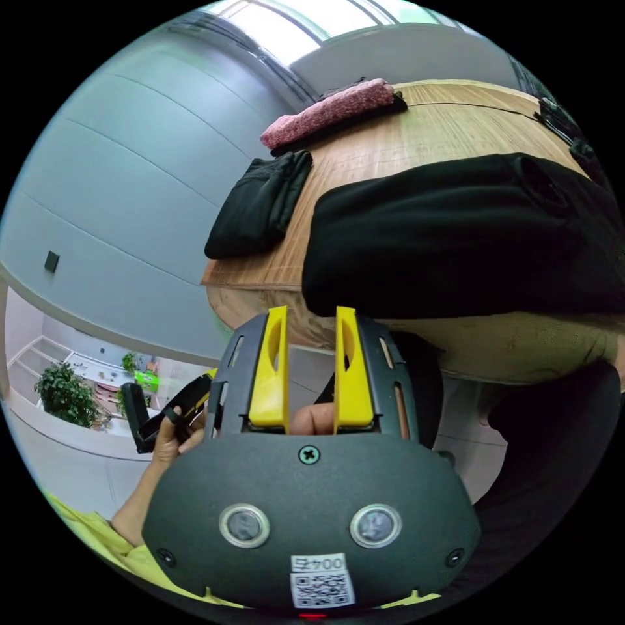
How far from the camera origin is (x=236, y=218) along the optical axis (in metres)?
0.36

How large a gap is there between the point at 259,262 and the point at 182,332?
997 millimetres

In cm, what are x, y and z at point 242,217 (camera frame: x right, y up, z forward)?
(-15.8, 22.2, 35.0)

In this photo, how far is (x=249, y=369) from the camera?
7.6 centimetres

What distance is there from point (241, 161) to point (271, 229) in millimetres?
1302

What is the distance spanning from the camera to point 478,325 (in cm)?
13.5

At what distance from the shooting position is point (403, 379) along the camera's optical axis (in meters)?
0.07

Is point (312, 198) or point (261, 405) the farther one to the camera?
point (312, 198)

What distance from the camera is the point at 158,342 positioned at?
86.6cm

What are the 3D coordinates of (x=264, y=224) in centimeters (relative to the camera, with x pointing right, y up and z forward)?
(-9.6, 18.1, 32.1)

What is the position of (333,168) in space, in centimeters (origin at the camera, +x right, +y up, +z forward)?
(4.6, 36.1, 35.3)

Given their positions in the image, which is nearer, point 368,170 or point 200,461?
point 200,461

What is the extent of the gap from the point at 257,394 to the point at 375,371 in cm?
5.1

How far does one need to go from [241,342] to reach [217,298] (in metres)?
0.47

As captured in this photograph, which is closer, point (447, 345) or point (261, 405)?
point (261, 405)

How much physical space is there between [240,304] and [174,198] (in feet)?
3.31

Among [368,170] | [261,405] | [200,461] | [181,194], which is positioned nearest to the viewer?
[200,461]

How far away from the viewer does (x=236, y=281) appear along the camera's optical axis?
1.234 feet

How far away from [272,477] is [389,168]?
16.22 inches

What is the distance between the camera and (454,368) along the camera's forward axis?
0.21m

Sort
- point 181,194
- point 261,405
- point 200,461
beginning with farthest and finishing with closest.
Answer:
point 181,194, point 261,405, point 200,461

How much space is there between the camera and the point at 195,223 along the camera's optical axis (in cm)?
90.9

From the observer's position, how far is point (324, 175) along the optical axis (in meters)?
0.36
